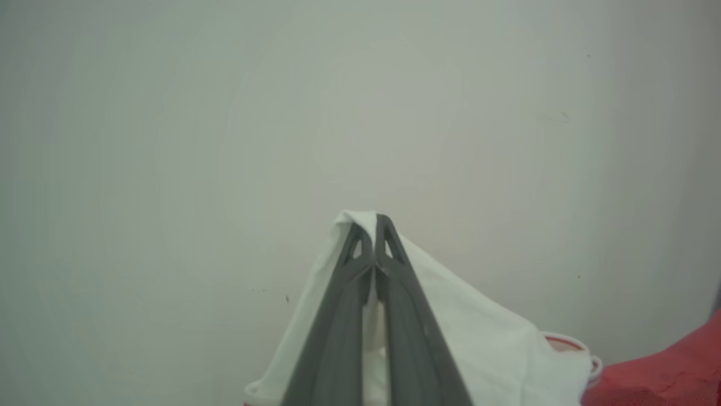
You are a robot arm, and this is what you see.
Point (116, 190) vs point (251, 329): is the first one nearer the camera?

Yes

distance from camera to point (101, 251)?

Around 257 mm

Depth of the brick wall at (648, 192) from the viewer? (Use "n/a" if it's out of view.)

n/a

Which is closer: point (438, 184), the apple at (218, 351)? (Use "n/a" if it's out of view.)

n/a

